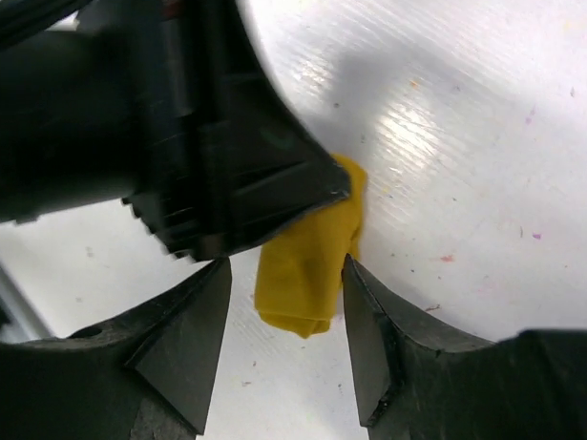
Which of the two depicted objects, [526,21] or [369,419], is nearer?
[369,419]

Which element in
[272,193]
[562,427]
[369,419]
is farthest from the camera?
[272,193]

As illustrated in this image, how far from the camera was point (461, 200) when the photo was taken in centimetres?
18.7

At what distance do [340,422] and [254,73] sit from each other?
0.625 feet

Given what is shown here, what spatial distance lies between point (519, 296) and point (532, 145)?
0.235ft

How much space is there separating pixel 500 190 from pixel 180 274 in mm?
204

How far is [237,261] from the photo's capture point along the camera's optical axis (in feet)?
0.795

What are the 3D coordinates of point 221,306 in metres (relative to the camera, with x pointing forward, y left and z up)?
(0.133, 0.025, -0.031)

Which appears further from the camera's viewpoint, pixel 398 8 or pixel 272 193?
pixel 398 8

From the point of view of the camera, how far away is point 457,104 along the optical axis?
0.615ft

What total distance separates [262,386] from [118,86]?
192 millimetres

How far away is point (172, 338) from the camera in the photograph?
0.276 feet

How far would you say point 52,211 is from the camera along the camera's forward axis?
0.387ft

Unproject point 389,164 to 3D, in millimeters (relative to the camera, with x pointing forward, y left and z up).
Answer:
(202, -52, 30)

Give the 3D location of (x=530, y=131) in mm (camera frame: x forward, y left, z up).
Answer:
(174, -112, 42)

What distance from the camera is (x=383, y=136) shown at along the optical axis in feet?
0.668

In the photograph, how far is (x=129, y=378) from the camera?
0.210 feet

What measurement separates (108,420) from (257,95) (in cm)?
10.7

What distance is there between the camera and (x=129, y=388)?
0.064 meters

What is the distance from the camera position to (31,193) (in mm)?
106

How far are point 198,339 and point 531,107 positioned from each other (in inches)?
7.00

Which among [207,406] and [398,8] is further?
[398,8]

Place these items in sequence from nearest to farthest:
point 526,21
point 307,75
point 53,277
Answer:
point 526,21 → point 307,75 → point 53,277
